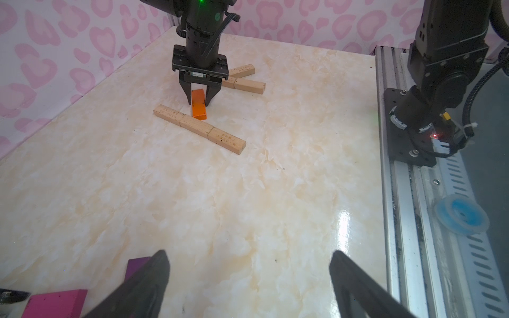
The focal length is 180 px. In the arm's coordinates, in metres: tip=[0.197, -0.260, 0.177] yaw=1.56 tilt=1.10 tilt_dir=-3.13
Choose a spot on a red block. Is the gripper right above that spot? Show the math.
Red block: at (62, 304)
Going straight down, the gripper lands at: (253, 281)
Gap right in the picture ≈ -0.235 m
Gap up in the picture ≈ -0.024 m
Picture right, in the arm's axes = (cos(yaw), sin(yaw)) = (cos(1.56), sin(1.56)) = (0.011, 1.000)
Picture up, in the arm's axes = (-sin(yaw), cos(yaw)) = (-1.000, 0.011)
Move = gap right × picture right + gap up × picture up = -0.235 × (0.011, 1.000) + (-0.024) × (-1.000, 0.011) = (0.021, -0.235) m
New position = tip + move = (0.197, -0.260) + (0.021, -0.235) = (0.218, -0.495) m
Length of the move = √(0.021² + (-0.235)²) = 0.236 m
Lined up (within 0.02 m)? 0.236 ≥ 0.02, so no
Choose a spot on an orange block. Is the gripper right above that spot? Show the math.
Orange block: at (197, 94)
Going straight down, the gripper lands at: (253, 281)
Gap right in the picture ≈ -0.131 m
Gap up in the picture ≈ 0.353 m
Picture right, in the arm's axes = (cos(yaw), sin(yaw)) = (cos(1.56), sin(1.56)) = (0.011, 1.000)
Picture up, in the arm's axes = (-sin(yaw), cos(yaw)) = (-1.000, 0.011)
Move = gap right × picture right + gap up × picture up = -0.131 × (0.011, 1.000) + 0.353 × (-1.000, 0.011) = (-0.354, -0.127) m
New position = tip + move = (0.197, -0.260) + (-0.354, -0.127) = (-0.157, -0.387) m
Length of the move = √((-0.354)² + (-0.127)²) = 0.376 m
Lined up (within 0.02 m)? 0.376 ≥ 0.02, so no
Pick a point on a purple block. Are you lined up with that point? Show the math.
Purple block: at (131, 265)
Going straight down, the gripper lands at: (253, 281)
Gap right in the picture ≈ -0.162 m
Gap up in the picture ≈ 0.015 m
Picture right, in the arm's axes = (cos(yaw), sin(yaw)) = (cos(1.56), sin(1.56)) = (0.011, 1.000)
Picture up, in the arm's axes = (-sin(yaw), cos(yaw)) = (-1.000, 0.011)
Move = gap right × picture right + gap up × picture up = -0.162 × (0.011, 1.000) + 0.015 × (-1.000, 0.011) = (-0.017, -0.162) m
New position = tip + move = (0.197, -0.260) + (-0.017, -0.162) = (0.180, -0.422) m
Length of the move = √((-0.017)² + (-0.162)²) = 0.163 m
Lined up (within 0.02 m)? 0.163 ≥ 0.02, so no
